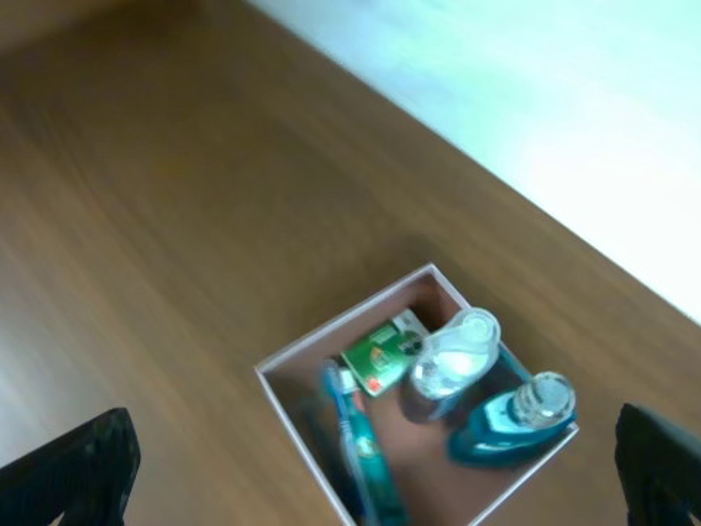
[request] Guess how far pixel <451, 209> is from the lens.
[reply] 24.1 inches
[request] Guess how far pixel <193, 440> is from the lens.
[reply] 17.8 inches
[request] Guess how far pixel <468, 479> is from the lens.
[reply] 17.4 inches
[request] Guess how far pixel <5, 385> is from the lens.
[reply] 18.6 inches
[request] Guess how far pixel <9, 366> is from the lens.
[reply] 19.0 inches
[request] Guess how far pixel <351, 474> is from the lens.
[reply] 17.2 inches
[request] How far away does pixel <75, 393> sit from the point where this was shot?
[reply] 18.6 inches
